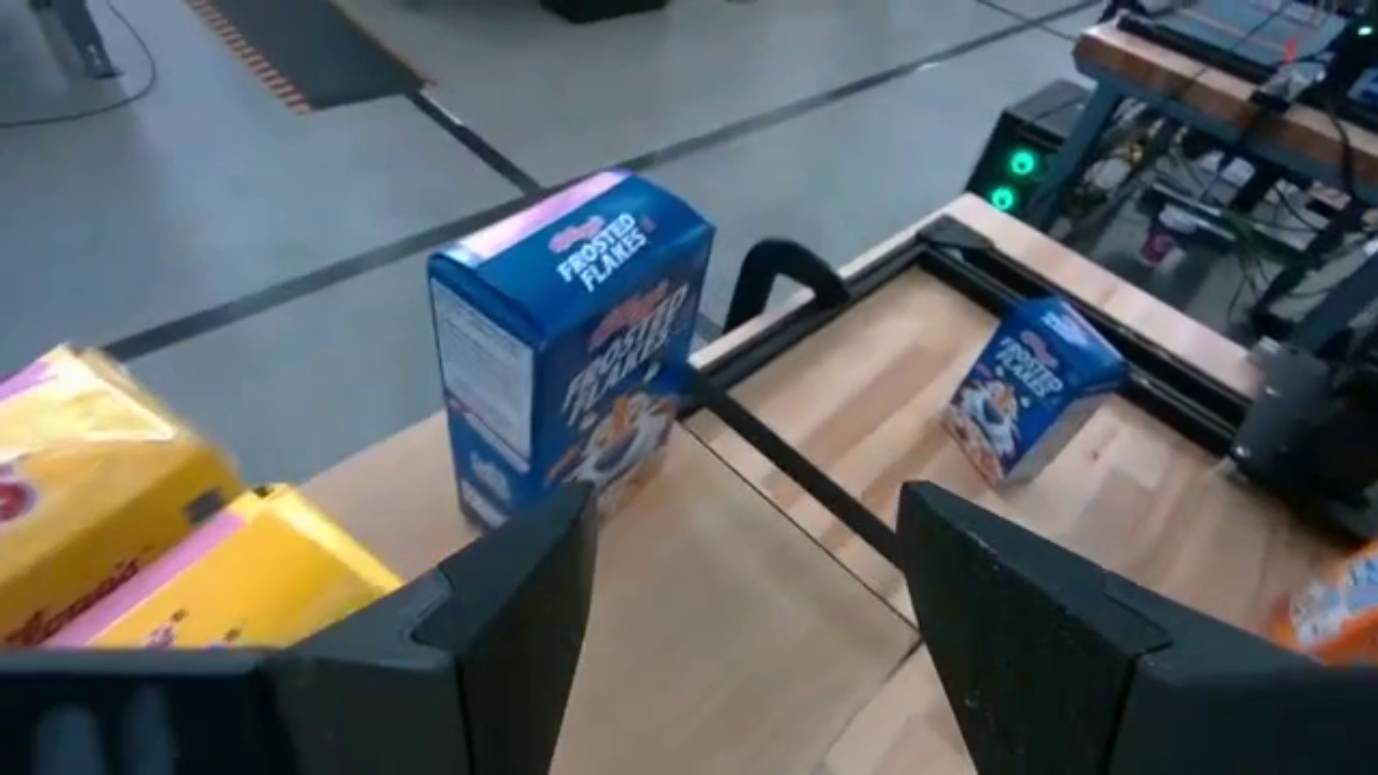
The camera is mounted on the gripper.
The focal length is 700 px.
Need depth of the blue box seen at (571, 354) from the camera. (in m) 0.177 m
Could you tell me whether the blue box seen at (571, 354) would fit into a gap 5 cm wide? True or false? false
